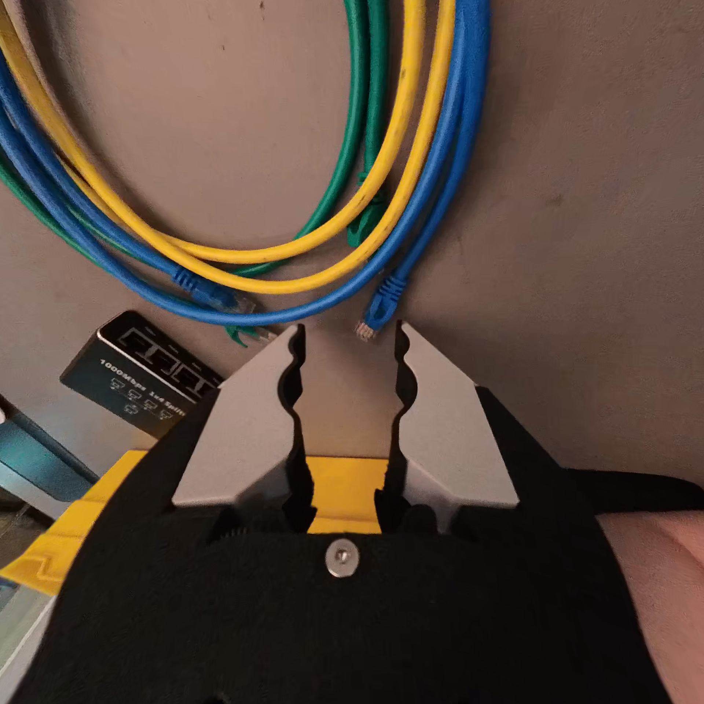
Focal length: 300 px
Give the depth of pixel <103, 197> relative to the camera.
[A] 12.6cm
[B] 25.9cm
A

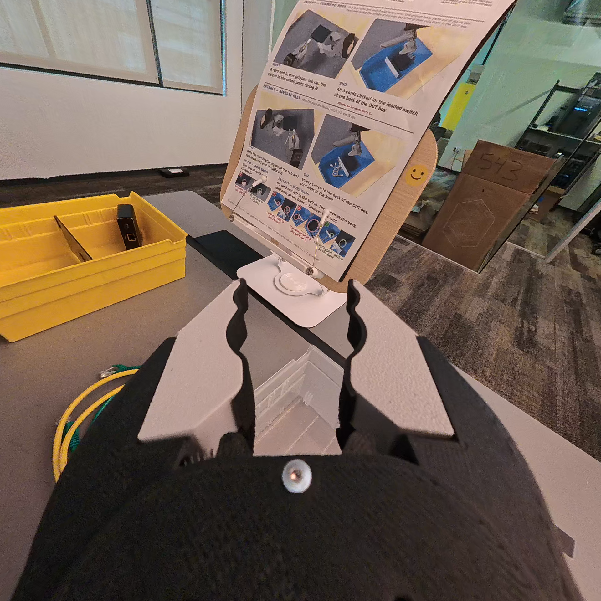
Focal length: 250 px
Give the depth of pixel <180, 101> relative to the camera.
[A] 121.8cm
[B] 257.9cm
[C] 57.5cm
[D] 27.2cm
B

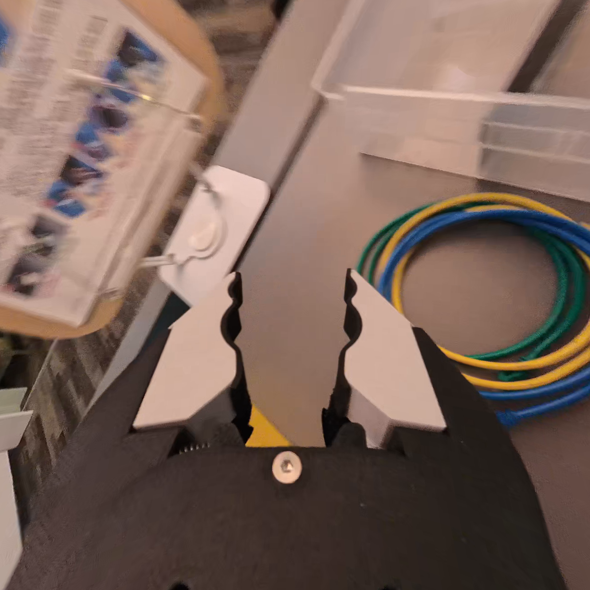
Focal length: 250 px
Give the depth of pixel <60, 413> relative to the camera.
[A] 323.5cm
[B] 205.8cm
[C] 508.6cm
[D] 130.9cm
B

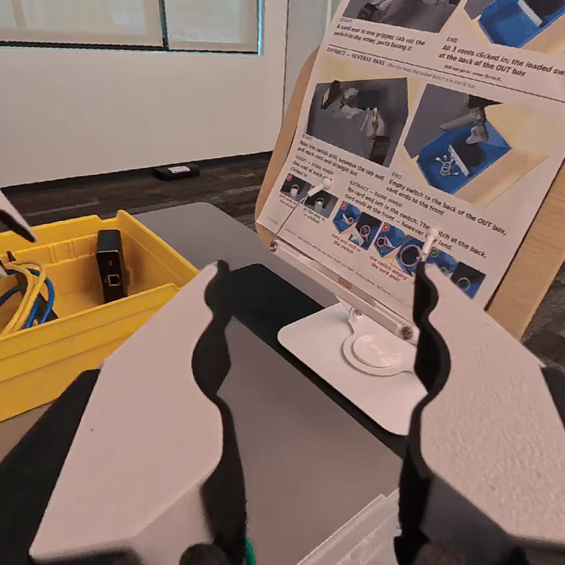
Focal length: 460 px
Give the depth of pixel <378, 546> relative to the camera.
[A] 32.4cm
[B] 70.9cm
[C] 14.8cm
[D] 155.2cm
A

